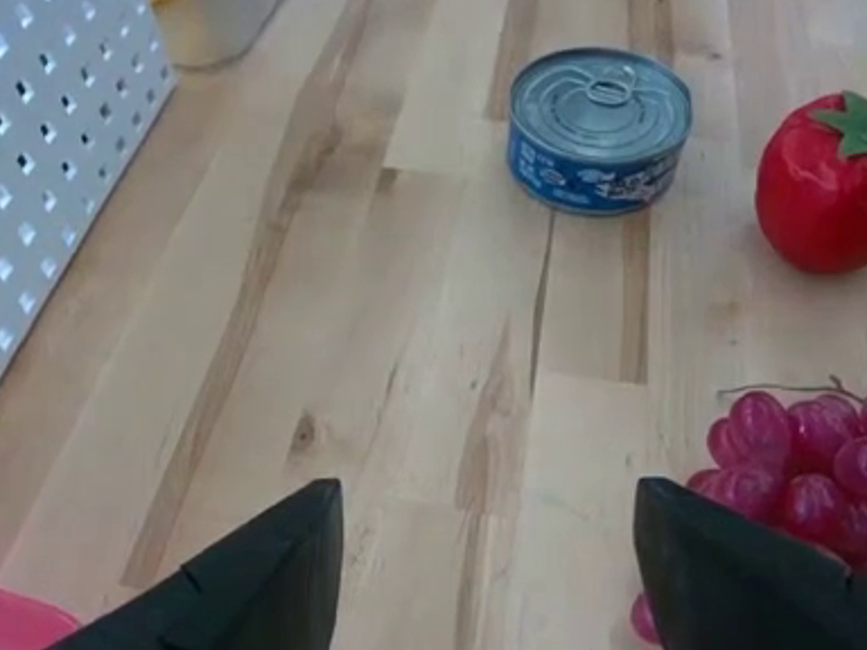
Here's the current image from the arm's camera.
1. Judging by the image, how wide do you think the can seen at (597,98) is (cm)? Just the number.
7.7
2. Which is at less depth: the can seen at (597,98) or the red tomato seen at (843,192)?
red tomato
3. what's the real distance the red tomato seen at (843,192) to the can seen at (597,98)
Report lengths in cm. Just the number.
11.1
